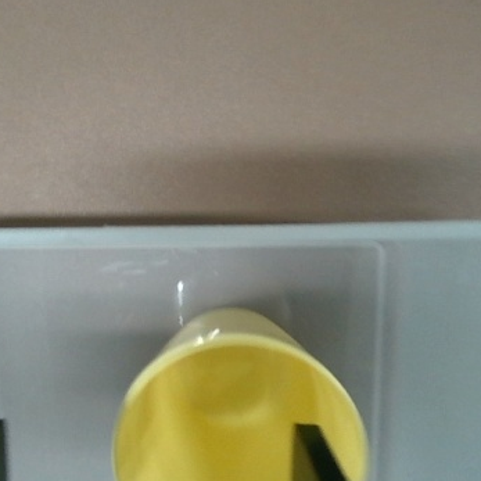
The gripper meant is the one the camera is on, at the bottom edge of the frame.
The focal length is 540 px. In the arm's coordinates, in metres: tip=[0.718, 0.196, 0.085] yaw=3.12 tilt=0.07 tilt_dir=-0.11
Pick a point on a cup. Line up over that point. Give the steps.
Cup: at (203, 437)
Going straight down, the gripper lands at: (172, 383)
Gap right in the picture ≈ 0.013 m
Gap up in the picture ≈ -0.023 m
Picture right, in the arm's axes = (cos(yaw), sin(yaw)) = (cos(3.12), sin(3.12)) = (-1.000, 0.022)
Picture up, in the arm's axes = (-sin(yaw), cos(yaw)) = (-0.022, -1.000)
Move = gap right * picture right + gap up * picture up = 0.013 * (-1.000, 0.022) + (-0.023) * (-0.022, -1.000) = (-0.012, 0.023) m
Target = tip + move = (0.718, 0.196) + (-0.012, 0.023) = (0.706, 0.219) m
Length of the move = sqrt((-0.012)^2 + 0.023^2) = 0.026 m
Lined up already (within 0.02 m)? 0.026 >= 0.02, so no
